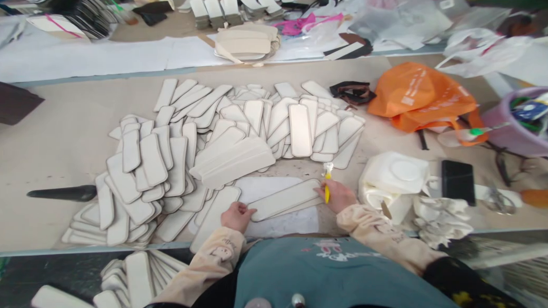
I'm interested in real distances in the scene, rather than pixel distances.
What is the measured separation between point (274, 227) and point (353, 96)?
0.678m

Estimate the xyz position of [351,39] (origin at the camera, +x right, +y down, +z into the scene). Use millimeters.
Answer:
(387, -757, 774)

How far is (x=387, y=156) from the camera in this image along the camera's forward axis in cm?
45.6

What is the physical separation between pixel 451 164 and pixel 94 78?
1594 mm

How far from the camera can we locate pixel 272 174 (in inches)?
21.68

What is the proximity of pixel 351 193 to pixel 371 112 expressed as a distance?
16.19 inches

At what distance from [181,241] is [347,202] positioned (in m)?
0.493

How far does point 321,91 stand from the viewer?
66.1 centimetres

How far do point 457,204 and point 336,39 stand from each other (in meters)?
1.008

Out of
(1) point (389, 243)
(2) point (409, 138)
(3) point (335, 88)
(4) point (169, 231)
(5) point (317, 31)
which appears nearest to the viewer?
(1) point (389, 243)

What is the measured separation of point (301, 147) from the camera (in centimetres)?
53.6

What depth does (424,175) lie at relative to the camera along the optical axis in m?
0.429

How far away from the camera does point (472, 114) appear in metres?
0.547

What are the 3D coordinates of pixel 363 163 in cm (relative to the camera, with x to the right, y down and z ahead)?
(30.0, 4.2, 56.0)

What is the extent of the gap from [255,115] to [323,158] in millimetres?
291

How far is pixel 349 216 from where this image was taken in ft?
1.273

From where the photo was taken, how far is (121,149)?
57.6 cm

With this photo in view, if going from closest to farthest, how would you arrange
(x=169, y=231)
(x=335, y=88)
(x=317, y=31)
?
(x=169, y=231), (x=335, y=88), (x=317, y=31)

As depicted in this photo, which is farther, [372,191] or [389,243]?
[372,191]

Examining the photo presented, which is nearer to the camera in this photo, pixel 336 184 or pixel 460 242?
pixel 336 184

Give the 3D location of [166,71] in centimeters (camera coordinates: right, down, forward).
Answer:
(-52.7, -53.4, 75.2)

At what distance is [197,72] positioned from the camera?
0.733 m

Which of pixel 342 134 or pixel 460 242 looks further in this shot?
pixel 460 242
